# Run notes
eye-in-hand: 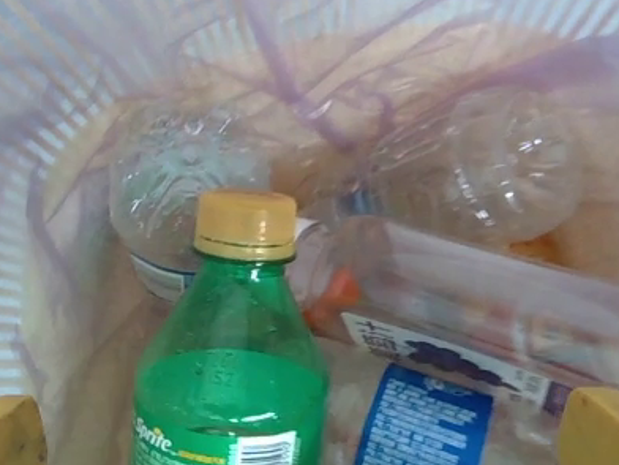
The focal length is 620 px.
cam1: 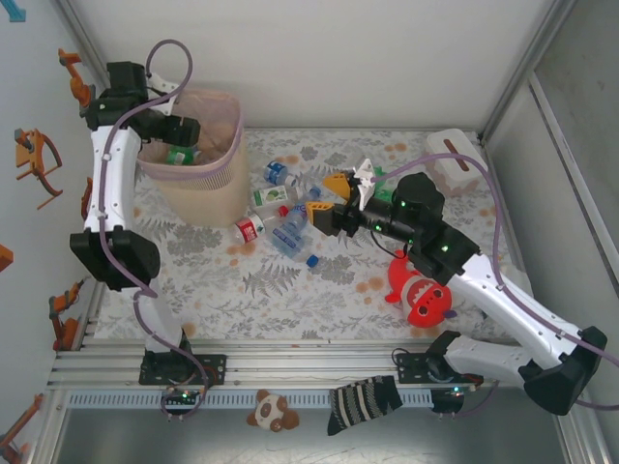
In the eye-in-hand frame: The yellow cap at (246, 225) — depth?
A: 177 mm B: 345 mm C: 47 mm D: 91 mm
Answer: A: 177 mm
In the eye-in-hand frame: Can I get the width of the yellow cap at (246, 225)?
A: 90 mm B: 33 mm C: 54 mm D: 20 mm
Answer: D: 20 mm
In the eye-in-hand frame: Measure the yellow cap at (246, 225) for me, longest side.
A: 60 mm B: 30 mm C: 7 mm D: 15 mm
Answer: B: 30 mm
